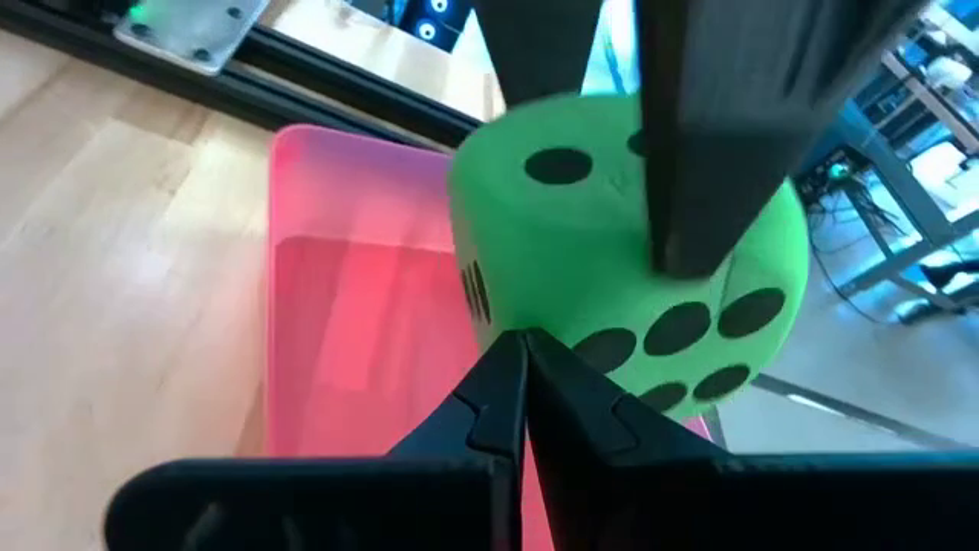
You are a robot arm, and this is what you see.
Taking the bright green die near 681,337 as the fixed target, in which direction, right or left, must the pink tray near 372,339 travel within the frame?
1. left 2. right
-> 2. right
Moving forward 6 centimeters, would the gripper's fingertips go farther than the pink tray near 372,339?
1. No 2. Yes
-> 1. No
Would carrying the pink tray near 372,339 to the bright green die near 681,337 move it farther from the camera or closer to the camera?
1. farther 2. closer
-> 2. closer
